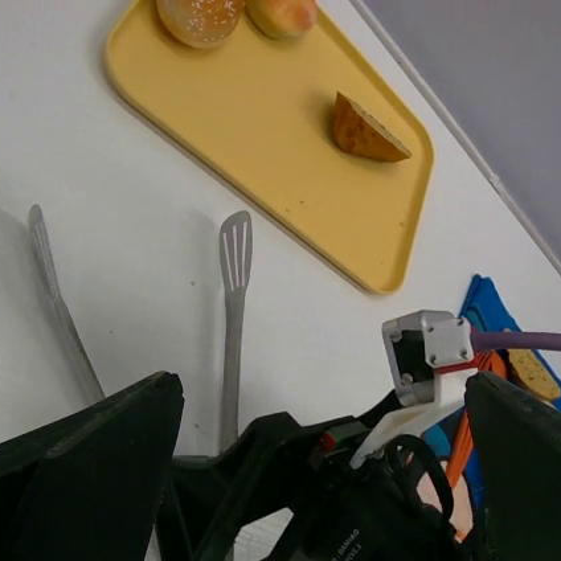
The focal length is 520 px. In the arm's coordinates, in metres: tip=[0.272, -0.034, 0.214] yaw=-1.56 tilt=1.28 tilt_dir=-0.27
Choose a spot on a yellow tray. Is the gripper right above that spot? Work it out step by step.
Yellow tray: at (248, 105)
Going straight down, the gripper lands at: (91, 426)
Offset right in the picture: about 0.086 m
Offset up in the picture: about 0.257 m
Picture right, in the arm's axes = (cos(yaw), sin(yaw)) = (cos(-1.56), sin(-1.56)) = (0.011, -1.000)
Picture up, in the arm's axes = (-sin(yaw), cos(yaw)) = (1.000, 0.011)
Move = offset right * picture right + offset up * picture up = 0.086 * (0.011, -1.000) + 0.257 * (1.000, 0.011) = (0.258, -0.083) m
Target = tip + move = (0.272, -0.034) + (0.258, -0.083) = (0.530, -0.117) m
Distance to move = sqrt(0.258^2 + (-0.083)^2) = 0.271 m
Lined up (within 0.02 m)? 0.271 >= 0.02, so no
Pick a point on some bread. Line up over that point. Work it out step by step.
Bread: at (197, 23)
Going straight down, the gripper lands at: (91, 426)
Offset right in the picture: about 0.025 m
Offset up in the picture: about 0.277 m
Picture right, in the arm's axes = (cos(yaw), sin(yaw)) = (cos(-1.56), sin(-1.56)) = (0.011, -1.000)
Picture up, in the arm's axes = (-sin(yaw), cos(yaw)) = (1.000, 0.011)
Move = offset right * picture right + offset up * picture up = 0.025 * (0.011, -1.000) + 0.277 * (1.000, 0.011) = (0.277, -0.022) m
Target = tip + move = (0.272, -0.034) + (0.277, -0.022) = (0.549, -0.056) m
Distance to move = sqrt(0.277^2 + (-0.022)^2) = 0.278 m
Lined up before the move (within 0.02 m)? 0.278 >= 0.02, so no
